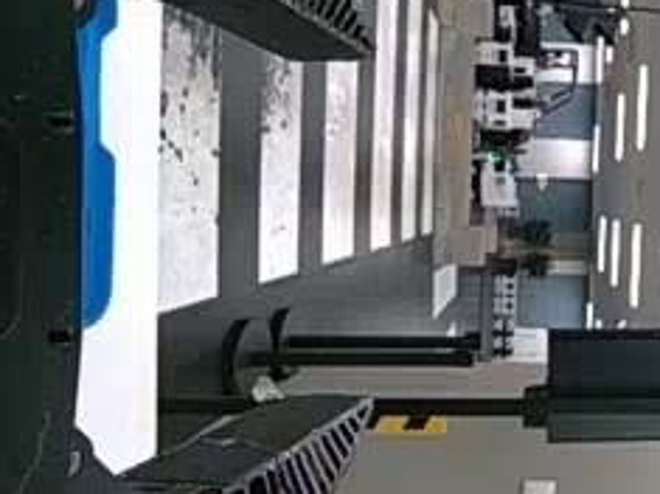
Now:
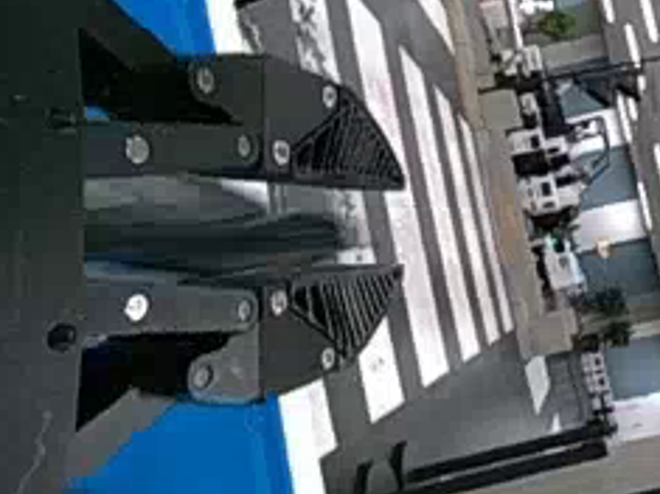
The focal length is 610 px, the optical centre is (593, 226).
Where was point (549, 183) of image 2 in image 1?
[505, 102]
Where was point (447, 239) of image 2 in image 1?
[384, 128]
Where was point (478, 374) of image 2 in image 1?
[383, 266]
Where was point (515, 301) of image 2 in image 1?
[440, 207]
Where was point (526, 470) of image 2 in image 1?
[397, 361]
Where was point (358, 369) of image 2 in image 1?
[256, 228]
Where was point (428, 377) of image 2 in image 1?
[329, 256]
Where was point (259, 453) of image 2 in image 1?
[86, 251]
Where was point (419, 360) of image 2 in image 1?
[324, 238]
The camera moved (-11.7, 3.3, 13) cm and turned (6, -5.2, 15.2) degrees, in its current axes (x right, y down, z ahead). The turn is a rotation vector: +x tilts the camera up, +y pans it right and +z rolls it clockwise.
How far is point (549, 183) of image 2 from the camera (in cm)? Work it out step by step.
Match in image 1: (505, 102)
Lens distortion: small
With the camera's turn undone = (505, 102) rotated by (-6, 5.2, -15.2) degrees = (541, 187)
Shift in x = 541 - 549 = -8 px, too small to triangulate
Estimated depth ≈ 905.3 cm
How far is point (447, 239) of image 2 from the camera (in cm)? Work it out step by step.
Match in image 1: (384, 128)
Lens distortion: small
With the camera's turn undone = (384, 128) rotated by (-6, 5.2, -15.2) degrees = (435, 243)
Shift in x = 435 - 447 = -12 px
Pixels from centre = 435 - 593 = -158 px
Depth = (focal length × move right - pixels from centre × move ahead) / shift = (610 × (-11.7) - (-158) × 13) / (-12) = (-7137 - (-2054)) / (-12) = -5083 / (-12) = 423.6 cm
